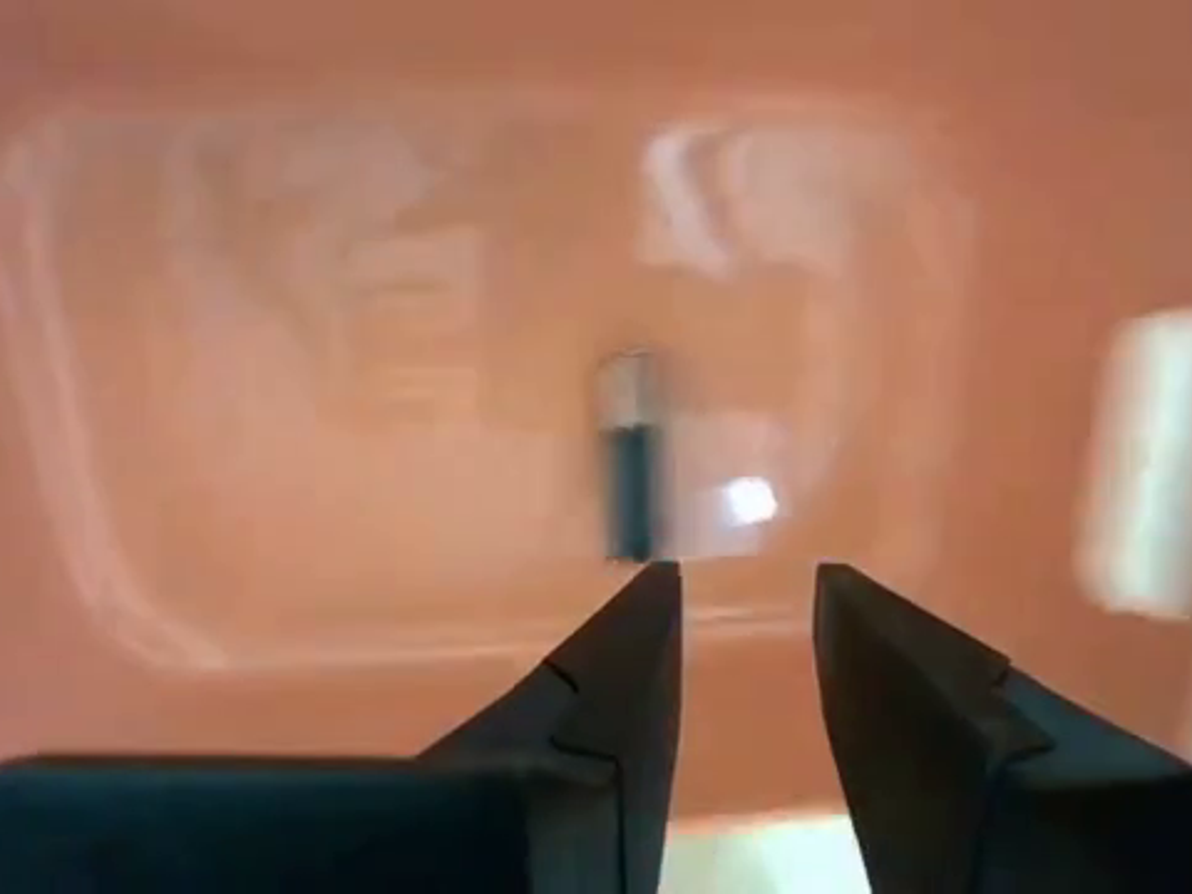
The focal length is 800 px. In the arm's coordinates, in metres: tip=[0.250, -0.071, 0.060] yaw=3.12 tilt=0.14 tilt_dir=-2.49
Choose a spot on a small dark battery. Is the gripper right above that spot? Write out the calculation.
Small dark battery: at (632, 401)
Going straight down, the gripper lands at: (692, 452)
Offset right in the picture ≈ -0.012 m
Offset up in the picture ≈ 0.011 m
Picture right, in the arm's axes = (cos(yaw), sin(yaw)) = (cos(3.12), sin(3.12)) = (-1.000, 0.022)
Picture up, in the arm's axes = (-sin(yaw), cos(yaw)) = (-0.022, -1.000)
Move = offset right × picture right + offset up × picture up = -0.012 × (-1.000, 0.022) + 0.011 × (-0.022, -1.000) = (0.012, -0.011) m
Target = tip + move = (0.250, -0.071) + (0.012, -0.011) = (0.262, -0.082) m
Length of the move = √(0.012² + (-0.011)²) = 0.016 m
Lined up (within 0.02 m)? 0.016 < 0.02, so yes
